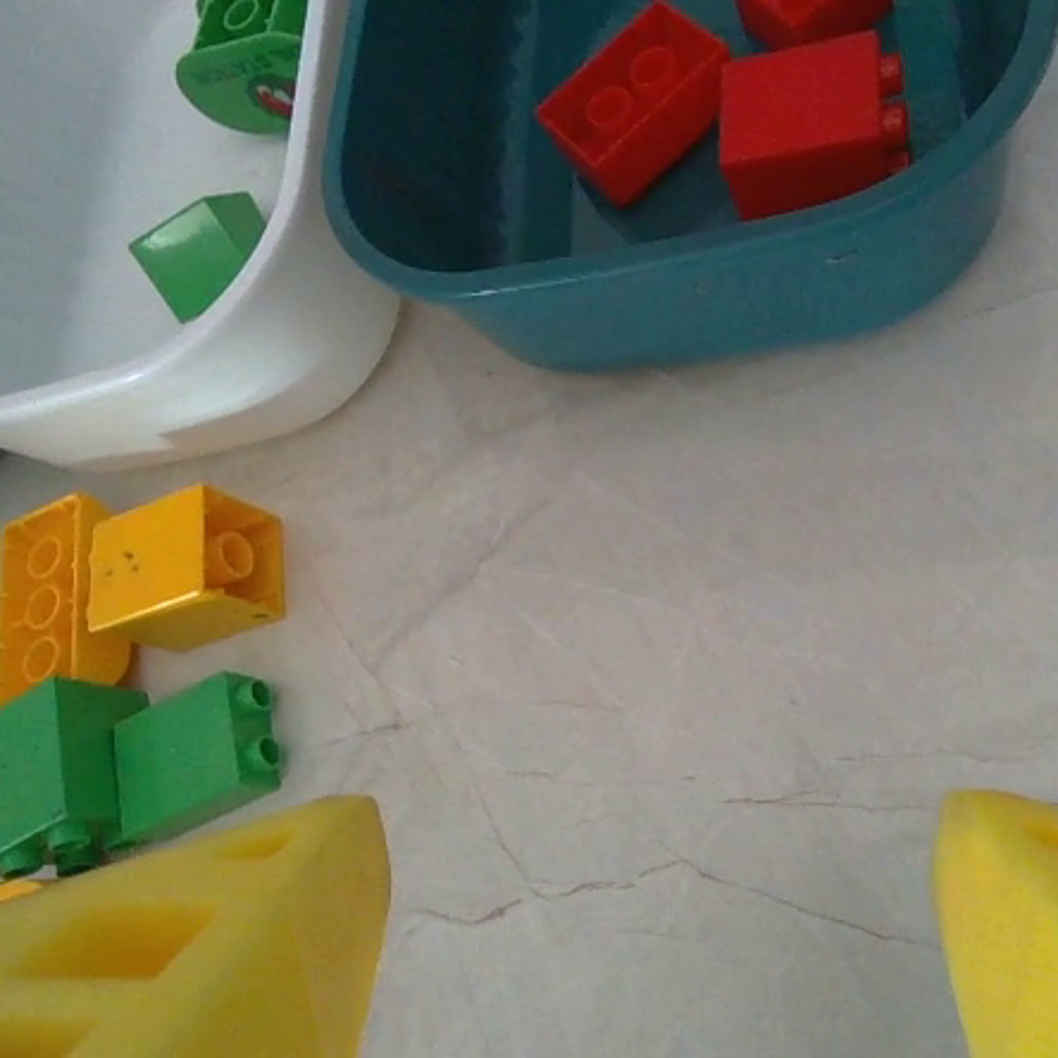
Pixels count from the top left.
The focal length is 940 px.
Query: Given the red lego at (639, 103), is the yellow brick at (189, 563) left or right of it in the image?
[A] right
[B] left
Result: [B]
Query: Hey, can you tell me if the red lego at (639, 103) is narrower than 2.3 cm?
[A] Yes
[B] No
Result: [B]
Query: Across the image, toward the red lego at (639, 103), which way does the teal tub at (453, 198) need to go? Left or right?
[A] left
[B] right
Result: [B]
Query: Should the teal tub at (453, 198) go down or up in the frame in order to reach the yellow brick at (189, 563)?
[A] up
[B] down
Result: [B]
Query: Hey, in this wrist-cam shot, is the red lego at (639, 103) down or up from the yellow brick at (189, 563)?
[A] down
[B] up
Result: [B]
